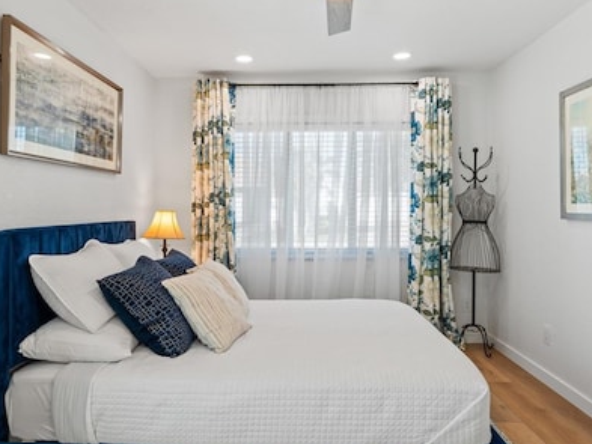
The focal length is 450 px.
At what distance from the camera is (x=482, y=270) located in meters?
3.96

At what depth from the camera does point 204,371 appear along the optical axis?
1.98 m

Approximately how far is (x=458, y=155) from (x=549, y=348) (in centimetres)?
184

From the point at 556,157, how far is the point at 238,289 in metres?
2.41

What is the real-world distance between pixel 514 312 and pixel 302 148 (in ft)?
7.61

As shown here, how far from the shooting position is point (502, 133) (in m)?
4.06

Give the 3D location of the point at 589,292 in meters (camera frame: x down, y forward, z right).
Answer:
(0.44, 2.93, 1.84)

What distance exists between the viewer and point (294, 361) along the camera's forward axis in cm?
207

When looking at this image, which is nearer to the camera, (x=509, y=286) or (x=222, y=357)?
(x=222, y=357)

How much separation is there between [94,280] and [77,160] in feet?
3.02

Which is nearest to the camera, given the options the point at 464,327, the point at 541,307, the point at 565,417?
the point at 565,417

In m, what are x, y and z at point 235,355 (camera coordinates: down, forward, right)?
(0.63, 2.14, -0.29)

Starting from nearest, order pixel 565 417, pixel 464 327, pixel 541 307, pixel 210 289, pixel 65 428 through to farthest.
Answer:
1. pixel 65 428
2. pixel 210 289
3. pixel 565 417
4. pixel 541 307
5. pixel 464 327

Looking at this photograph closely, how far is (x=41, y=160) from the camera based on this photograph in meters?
2.34

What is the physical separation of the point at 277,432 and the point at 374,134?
3.02 metres

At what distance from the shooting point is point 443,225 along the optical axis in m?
4.20

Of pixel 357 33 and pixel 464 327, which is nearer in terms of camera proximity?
pixel 357 33

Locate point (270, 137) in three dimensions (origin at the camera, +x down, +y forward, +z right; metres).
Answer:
(-0.81, 4.27, -0.25)

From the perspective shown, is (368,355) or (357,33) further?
(357,33)

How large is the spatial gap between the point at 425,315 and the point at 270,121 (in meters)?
2.29

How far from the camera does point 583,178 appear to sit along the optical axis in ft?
9.56

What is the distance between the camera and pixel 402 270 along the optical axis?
4348mm

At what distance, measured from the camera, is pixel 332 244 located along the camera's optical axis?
4.28 m
